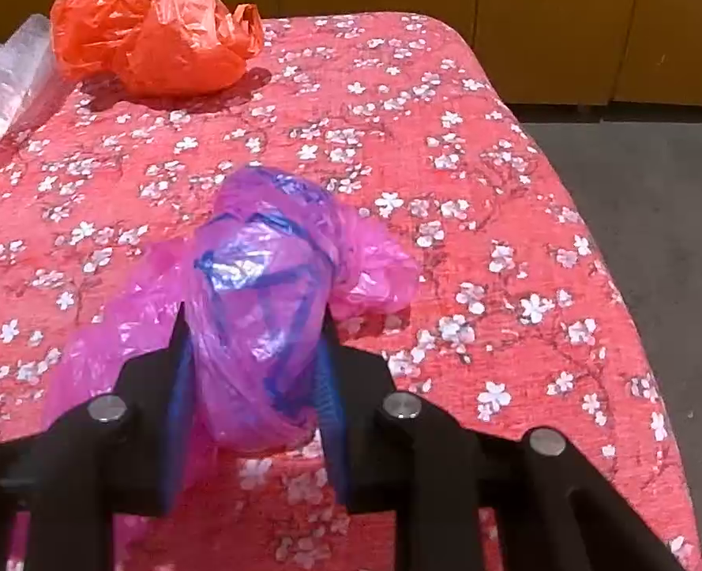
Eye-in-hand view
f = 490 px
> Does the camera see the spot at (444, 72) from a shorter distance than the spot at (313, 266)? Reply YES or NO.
NO.
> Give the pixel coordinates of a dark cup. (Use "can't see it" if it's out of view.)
can't see it
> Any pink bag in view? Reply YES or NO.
YES.
